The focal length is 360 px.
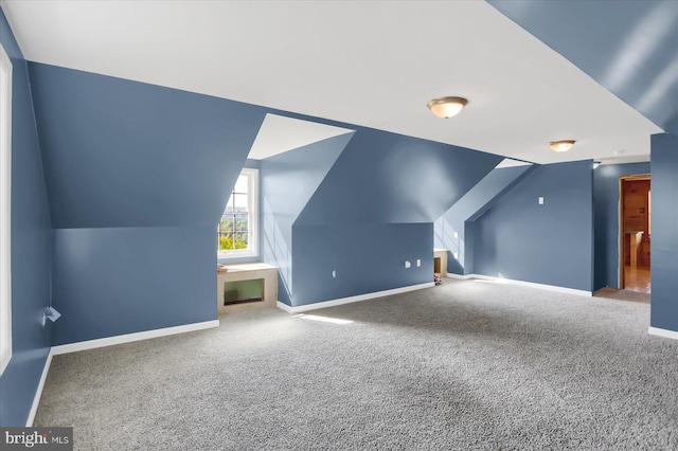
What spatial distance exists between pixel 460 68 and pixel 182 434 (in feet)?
9.13

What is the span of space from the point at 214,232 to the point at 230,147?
4.09 ft

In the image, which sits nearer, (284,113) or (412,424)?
(412,424)

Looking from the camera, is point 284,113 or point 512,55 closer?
point 512,55

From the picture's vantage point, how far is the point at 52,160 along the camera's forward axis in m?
2.79

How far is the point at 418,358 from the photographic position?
3230 millimetres

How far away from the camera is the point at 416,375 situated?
2.89m

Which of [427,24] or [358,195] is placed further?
[358,195]

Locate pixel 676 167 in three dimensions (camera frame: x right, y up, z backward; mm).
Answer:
(3520, 602, -3789)

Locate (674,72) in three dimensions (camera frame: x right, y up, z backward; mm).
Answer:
(1839, 840, -1992)

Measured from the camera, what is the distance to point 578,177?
5.78 meters

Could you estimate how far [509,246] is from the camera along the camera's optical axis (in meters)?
6.66

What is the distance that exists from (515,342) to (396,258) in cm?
242

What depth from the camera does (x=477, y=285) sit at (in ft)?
21.1

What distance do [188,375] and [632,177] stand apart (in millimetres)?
6840

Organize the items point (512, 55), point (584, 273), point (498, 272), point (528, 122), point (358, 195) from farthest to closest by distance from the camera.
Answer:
point (498, 272) > point (584, 273) > point (358, 195) > point (528, 122) > point (512, 55)

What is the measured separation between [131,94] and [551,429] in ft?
11.6

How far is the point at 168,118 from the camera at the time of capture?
2.85 metres

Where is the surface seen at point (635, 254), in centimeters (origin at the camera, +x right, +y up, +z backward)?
(667, -66, -818)

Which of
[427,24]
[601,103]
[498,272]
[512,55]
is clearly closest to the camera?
[427,24]

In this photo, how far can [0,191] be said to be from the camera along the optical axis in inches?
68.8

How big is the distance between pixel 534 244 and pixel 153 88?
242 inches

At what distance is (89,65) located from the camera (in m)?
2.30
